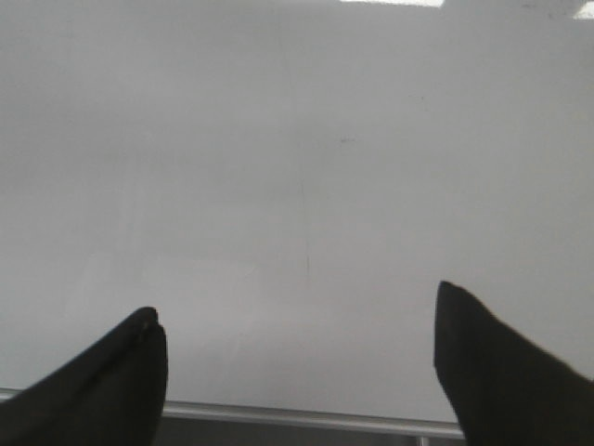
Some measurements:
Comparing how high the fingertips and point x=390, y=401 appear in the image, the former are higher.
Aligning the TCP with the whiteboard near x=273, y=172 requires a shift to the left.
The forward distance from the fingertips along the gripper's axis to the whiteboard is 20.3cm.
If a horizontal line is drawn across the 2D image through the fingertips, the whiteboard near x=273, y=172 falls above it.
